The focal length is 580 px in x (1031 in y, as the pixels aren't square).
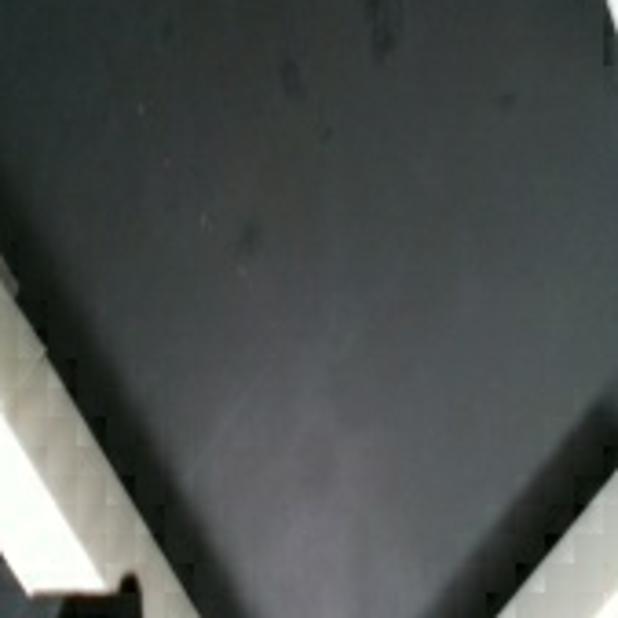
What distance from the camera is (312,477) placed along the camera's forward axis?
0.699 feet

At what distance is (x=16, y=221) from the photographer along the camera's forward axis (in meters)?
0.201

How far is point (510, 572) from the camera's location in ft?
0.711

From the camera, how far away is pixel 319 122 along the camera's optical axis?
192mm

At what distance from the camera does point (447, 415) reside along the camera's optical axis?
0.680ft

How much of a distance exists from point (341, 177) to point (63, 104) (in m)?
0.091

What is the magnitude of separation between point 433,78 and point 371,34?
2.2 cm

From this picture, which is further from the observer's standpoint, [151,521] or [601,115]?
[151,521]

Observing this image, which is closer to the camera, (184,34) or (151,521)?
(184,34)

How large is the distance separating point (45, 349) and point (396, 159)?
0.417ft

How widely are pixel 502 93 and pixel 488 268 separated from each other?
0.111 feet

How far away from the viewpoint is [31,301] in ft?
0.674

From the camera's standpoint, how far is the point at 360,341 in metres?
0.204

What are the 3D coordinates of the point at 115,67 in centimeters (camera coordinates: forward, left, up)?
(19.2, 6.2, 4.4)

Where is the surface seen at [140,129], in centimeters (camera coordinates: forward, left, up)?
(19.5, 5.5, 3.3)

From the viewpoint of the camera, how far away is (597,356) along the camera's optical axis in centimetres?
20.2
